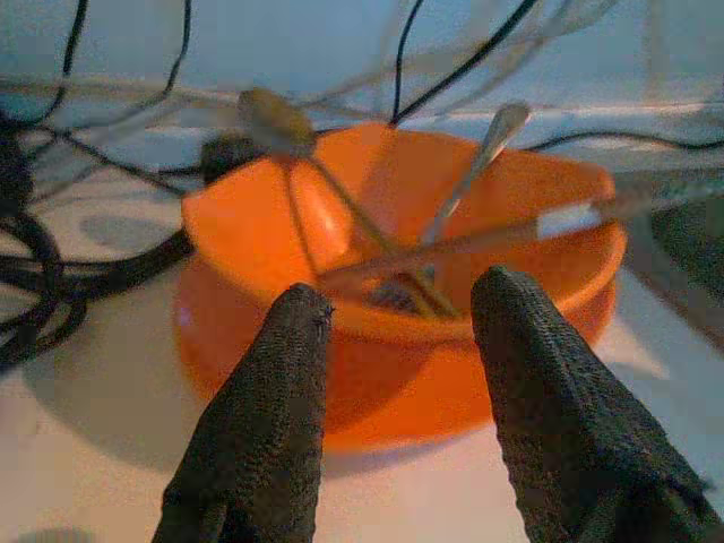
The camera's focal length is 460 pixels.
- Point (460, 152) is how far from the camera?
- 11.2 in.
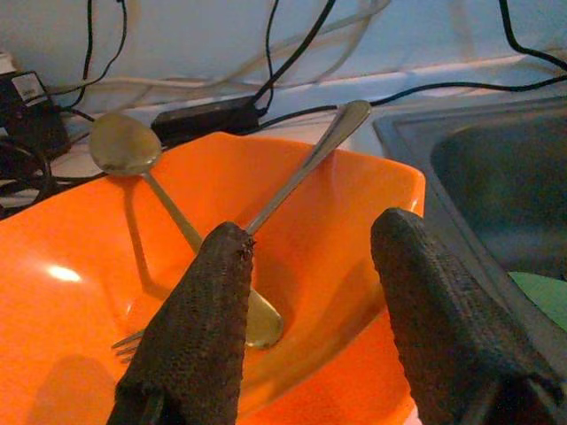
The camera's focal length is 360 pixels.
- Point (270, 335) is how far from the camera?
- 6.7 in.
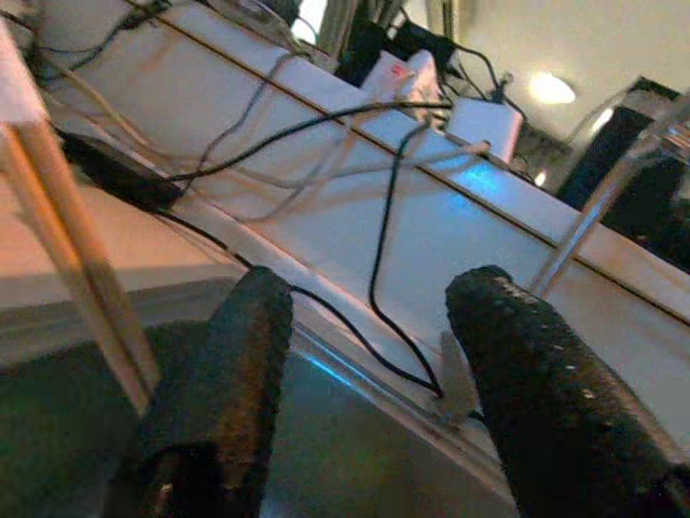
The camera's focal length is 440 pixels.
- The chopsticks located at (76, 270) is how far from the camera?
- 4.9 in.
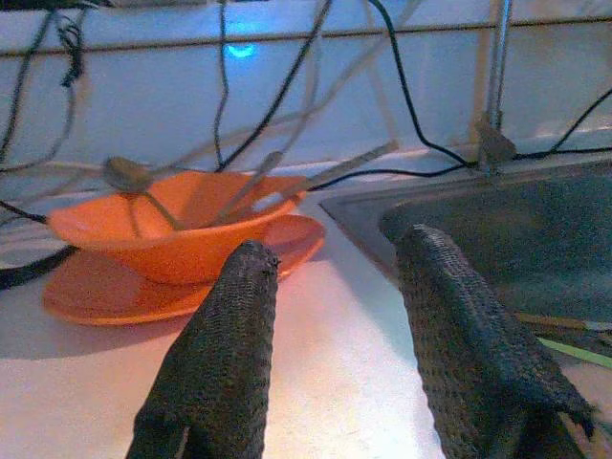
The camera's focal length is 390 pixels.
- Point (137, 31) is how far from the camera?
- 17.1 in.
